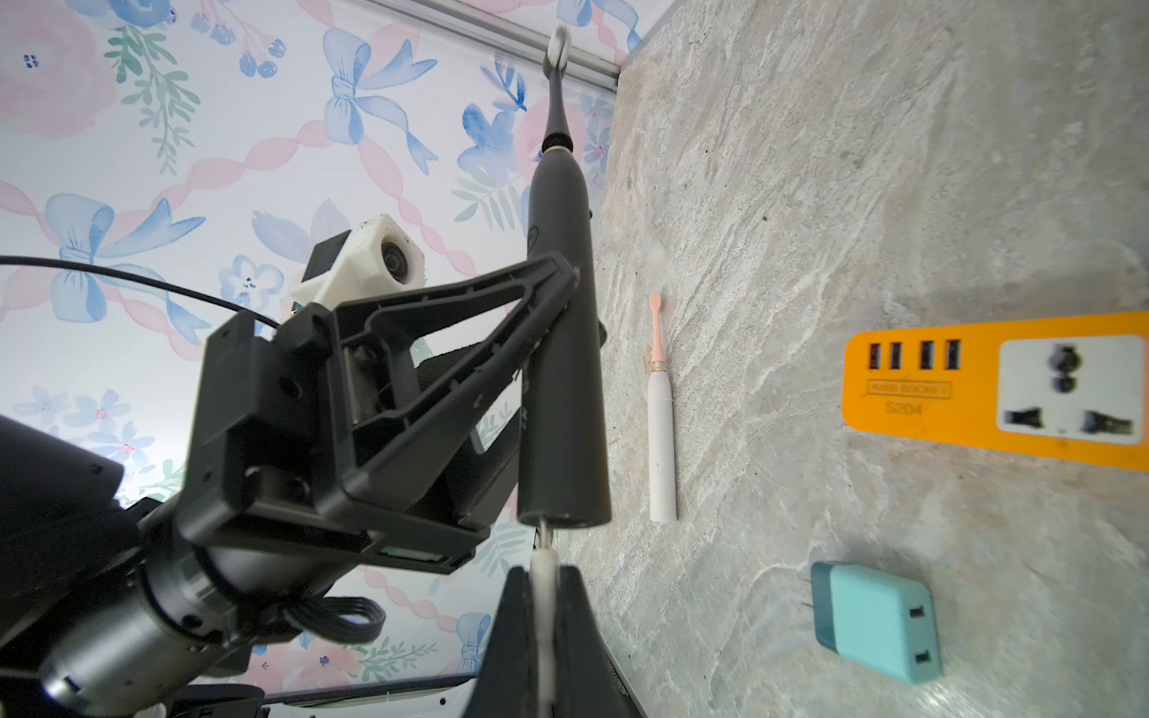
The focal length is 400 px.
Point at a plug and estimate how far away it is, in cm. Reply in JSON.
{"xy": [875, 626], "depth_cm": 19.5}
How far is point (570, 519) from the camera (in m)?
0.09
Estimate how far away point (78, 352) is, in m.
0.49
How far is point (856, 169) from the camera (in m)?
0.25
